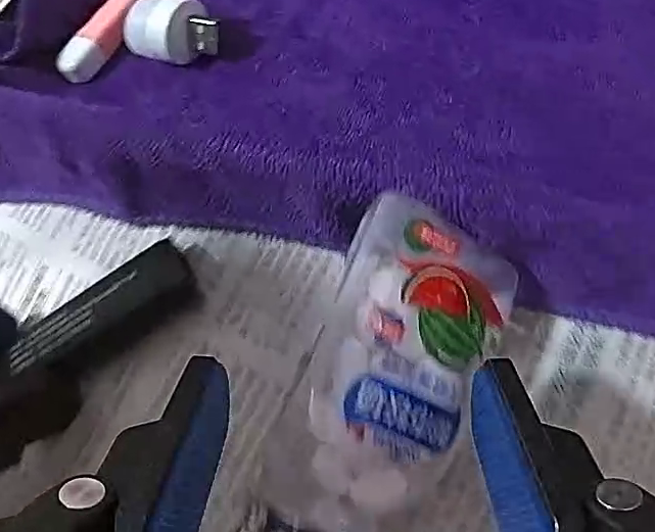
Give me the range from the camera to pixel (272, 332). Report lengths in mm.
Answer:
164 mm from the camera.
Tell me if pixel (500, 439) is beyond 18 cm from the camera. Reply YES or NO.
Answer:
NO
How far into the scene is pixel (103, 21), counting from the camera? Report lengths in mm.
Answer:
Pixel (103, 21) sits about 215 mm away.
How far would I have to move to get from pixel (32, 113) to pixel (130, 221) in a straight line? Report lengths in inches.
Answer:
Looks like 1.8 in.
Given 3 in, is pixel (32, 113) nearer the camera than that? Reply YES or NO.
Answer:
NO
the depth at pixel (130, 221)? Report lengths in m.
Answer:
Its depth is about 0.187 m.
